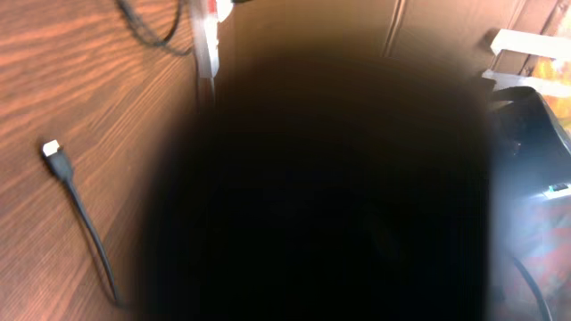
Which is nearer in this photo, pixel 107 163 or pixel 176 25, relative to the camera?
pixel 107 163

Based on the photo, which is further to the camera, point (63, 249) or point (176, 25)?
point (176, 25)

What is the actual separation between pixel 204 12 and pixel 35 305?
40.4cm

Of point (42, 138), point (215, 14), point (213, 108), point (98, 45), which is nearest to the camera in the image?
point (42, 138)

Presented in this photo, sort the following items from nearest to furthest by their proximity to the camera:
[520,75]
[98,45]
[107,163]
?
[98,45], [107,163], [520,75]

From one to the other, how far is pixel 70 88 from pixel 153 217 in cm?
19.1

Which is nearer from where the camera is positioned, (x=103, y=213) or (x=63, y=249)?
(x=63, y=249)

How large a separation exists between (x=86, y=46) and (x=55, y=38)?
0.03 metres

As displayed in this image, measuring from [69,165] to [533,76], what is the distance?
126.8 cm

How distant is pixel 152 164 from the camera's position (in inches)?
13.46

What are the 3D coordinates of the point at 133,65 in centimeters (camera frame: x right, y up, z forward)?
(-15.3, 9.6, 28.8)

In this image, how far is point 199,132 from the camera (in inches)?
20.20

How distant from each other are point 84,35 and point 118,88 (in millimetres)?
56

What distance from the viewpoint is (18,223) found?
0.570ft

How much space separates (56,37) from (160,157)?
0.19 meters

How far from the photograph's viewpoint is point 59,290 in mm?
209

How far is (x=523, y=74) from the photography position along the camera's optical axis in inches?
37.44

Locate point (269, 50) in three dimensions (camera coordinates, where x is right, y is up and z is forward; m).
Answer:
(-0.047, 0.316, 0.824)

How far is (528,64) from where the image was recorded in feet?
3.09

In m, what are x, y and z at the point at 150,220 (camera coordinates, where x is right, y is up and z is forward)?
(-0.163, -0.071, 0.345)

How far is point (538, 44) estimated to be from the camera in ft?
2.99

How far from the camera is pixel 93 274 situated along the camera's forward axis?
0.805 feet

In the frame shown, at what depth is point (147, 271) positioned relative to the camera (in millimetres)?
345
